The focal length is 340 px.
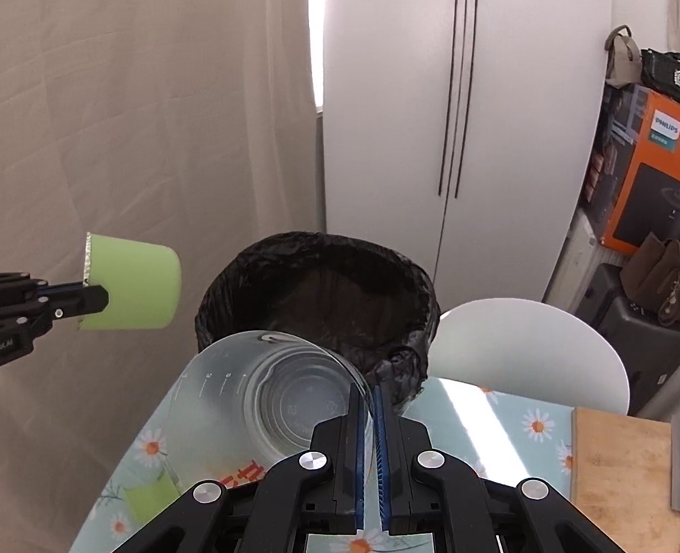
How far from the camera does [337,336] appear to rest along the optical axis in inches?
19.57

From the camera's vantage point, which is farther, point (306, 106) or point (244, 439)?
point (306, 106)

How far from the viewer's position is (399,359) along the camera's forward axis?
25.6 centimetres

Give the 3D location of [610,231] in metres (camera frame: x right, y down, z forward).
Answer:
(0.816, -0.162, 0.788)

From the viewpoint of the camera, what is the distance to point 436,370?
1.635 ft

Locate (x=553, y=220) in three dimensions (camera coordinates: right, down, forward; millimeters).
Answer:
(799, -232, 1094)

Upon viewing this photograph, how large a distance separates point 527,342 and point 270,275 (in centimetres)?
40.7

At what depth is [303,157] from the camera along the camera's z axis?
3.938ft

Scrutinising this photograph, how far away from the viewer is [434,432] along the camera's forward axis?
39.7 cm

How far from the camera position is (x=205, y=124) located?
0.687 meters

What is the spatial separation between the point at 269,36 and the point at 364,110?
0.477 meters

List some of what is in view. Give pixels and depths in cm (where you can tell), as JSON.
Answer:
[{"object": "daisy-print table", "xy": [500, 428], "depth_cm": 38.9}, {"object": "clear plastic cup", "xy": [263, 395]}, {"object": "wooden cutting board", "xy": [622, 484], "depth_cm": 26.8}, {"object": "suitcase", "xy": [638, 340], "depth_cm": 67.3}, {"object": "white wardrobe", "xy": [451, 108], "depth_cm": 102.8}, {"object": "white chair", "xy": [528, 357], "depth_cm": 47.5}]

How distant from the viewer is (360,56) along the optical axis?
3.363ft

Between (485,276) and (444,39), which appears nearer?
(444,39)

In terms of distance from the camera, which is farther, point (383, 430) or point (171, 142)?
point (171, 142)

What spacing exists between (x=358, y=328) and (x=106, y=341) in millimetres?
492

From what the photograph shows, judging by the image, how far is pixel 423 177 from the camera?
4.004 feet

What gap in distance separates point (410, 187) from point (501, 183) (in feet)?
1.139
